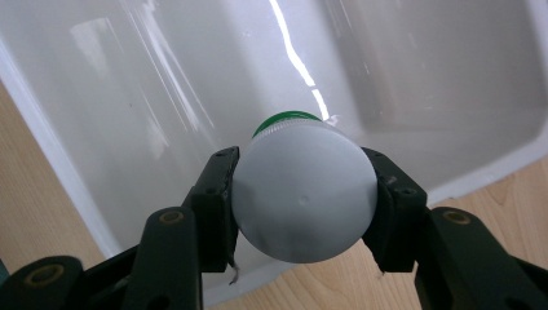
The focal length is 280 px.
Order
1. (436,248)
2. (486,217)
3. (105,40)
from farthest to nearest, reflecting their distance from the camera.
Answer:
(486,217)
(105,40)
(436,248)

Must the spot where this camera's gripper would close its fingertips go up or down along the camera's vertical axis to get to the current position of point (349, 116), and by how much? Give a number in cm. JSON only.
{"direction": "up", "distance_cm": 3.6}

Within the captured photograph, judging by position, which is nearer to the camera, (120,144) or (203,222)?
(203,222)

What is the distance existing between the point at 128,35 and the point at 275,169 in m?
0.192

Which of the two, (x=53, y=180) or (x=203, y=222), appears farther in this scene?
(x=53, y=180)

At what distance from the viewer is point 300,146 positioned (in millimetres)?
79

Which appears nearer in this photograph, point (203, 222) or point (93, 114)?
point (203, 222)

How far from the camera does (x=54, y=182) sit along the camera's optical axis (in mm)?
221

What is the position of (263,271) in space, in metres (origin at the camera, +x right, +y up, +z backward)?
(-0.004, -0.045, -0.107)

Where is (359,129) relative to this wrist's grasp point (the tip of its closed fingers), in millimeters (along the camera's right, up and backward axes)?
(60, 26, -111)

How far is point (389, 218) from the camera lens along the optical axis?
73 mm

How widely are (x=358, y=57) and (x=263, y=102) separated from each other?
82 mm

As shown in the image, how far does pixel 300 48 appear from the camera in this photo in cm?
21.4

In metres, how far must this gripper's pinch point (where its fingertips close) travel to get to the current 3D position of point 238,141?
0.116

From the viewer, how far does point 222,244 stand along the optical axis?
7.5 centimetres

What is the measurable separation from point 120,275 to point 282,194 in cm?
4.4

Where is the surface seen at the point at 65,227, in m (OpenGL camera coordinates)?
(-0.170, -0.060, -0.227)

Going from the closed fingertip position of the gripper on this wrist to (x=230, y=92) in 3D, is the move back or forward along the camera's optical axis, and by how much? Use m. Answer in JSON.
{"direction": "forward", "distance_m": 0.104}

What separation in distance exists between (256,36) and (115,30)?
104 mm

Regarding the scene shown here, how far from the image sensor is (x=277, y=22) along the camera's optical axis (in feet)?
0.691

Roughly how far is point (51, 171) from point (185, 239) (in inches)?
8.78

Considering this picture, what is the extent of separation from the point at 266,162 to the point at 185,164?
158 millimetres

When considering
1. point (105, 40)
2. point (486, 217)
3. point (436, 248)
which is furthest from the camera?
point (486, 217)

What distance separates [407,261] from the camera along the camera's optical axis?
76mm

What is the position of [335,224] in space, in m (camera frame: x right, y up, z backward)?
(0.017, -0.019, -0.078)

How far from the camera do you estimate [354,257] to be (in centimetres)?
24.1

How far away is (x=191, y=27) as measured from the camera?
208mm
